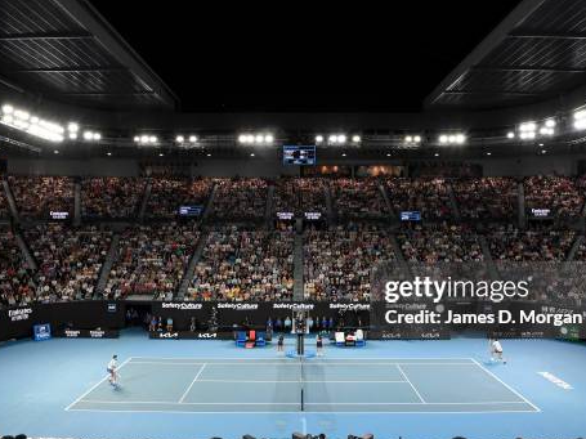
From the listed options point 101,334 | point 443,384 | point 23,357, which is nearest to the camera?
point 443,384

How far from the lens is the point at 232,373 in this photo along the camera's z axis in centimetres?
2417

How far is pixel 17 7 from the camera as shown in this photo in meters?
21.1

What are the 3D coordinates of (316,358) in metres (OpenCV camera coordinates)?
(1.19, 7.11, 27.59)

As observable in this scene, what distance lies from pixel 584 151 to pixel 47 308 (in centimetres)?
4257

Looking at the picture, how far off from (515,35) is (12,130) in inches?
967

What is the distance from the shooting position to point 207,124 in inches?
1762

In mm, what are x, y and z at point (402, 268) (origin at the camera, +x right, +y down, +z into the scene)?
(7785, 3472, 38155)

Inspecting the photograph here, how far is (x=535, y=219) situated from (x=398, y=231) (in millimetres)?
11766

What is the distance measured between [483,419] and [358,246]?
22.7 metres

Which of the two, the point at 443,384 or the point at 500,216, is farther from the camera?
the point at 500,216

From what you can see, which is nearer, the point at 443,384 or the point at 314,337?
the point at 443,384

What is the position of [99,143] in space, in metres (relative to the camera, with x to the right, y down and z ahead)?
(-13.98, -5.51, 38.99)

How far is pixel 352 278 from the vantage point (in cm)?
3642

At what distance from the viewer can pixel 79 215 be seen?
4400 centimetres

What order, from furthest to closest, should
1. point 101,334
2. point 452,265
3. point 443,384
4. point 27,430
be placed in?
1. point 452,265
2. point 101,334
3. point 443,384
4. point 27,430

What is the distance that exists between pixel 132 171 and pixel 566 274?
36.3m

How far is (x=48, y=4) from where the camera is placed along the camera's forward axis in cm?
2085

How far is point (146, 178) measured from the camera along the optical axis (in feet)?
158

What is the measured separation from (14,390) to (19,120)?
12543mm

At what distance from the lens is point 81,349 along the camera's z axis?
2919 centimetres

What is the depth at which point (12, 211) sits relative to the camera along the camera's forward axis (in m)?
42.5

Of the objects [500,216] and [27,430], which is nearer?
[27,430]
